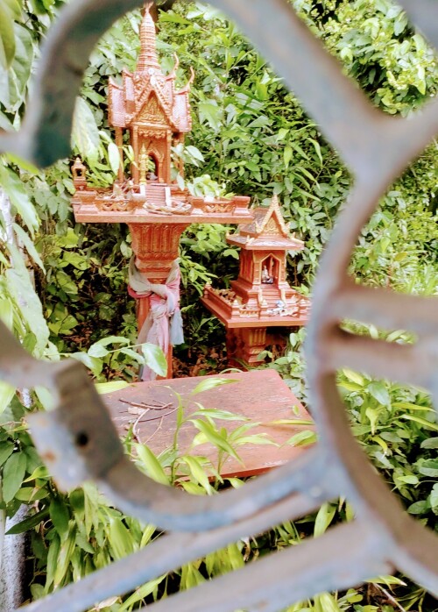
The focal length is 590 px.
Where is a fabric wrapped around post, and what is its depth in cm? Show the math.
Pixel: (158, 311)
Edges: (133, 257), (155, 378)
Span in the image = √((155 - 133)² + (378 - 257)²) = 123 px
True span ≈ 62.2 cm
Depth = focal length × true span / span in the image = 590 × 62.2 / 123 = 298.4 cm
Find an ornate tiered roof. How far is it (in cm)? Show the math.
Pixel: (149, 90)
Edges: (144, 10), (154, 123)
Span in the image = √((154 - 144)² + (123 - 10)²) = 113 px
True span ≈ 53.1 cm
Depth = focal length × true span / span in the image = 590 × 53.1 / 113 = 277.2 cm
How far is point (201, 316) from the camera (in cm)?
409.7
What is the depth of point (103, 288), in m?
3.911
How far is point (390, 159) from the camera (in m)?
0.950
